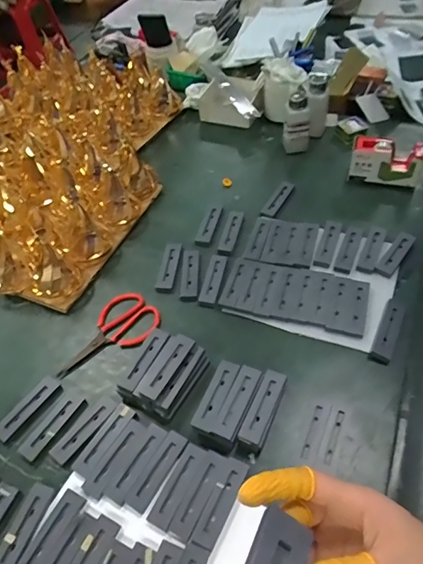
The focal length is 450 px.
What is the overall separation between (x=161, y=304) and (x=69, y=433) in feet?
0.830

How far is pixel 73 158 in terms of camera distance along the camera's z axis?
3.259 ft

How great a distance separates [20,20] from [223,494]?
270.3 centimetres

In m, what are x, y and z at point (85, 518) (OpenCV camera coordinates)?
(-0.161, 0.303, 0.570)

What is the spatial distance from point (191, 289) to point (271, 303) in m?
0.142

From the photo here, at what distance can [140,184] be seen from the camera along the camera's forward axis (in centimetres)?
91.9

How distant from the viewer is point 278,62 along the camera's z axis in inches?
37.93

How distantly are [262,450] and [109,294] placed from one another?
0.379 meters

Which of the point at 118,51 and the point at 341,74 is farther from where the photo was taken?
the point at 118,51

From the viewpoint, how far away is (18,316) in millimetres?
789

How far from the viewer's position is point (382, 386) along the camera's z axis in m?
0.660

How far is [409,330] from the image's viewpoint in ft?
2.326

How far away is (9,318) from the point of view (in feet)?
2.581

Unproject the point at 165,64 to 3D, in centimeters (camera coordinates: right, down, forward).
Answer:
(-12.6, -58.7, 120.6)

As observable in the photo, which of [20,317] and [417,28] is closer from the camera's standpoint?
[20,317]

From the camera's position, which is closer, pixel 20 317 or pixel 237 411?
pixel 237 411

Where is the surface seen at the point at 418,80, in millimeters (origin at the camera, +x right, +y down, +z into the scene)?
(506, -493, 1090)

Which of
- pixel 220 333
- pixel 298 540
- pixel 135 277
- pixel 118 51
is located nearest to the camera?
pixel 298 540

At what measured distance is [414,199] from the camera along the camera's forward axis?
86.1cm

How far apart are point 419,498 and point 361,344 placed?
0.219 m

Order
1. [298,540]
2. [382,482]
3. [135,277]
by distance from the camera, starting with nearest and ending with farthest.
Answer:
1. [298,540]
2. [382,482]
3. [135,277]

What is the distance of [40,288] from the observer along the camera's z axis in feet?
2.625

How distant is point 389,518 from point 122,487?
1.344 feet
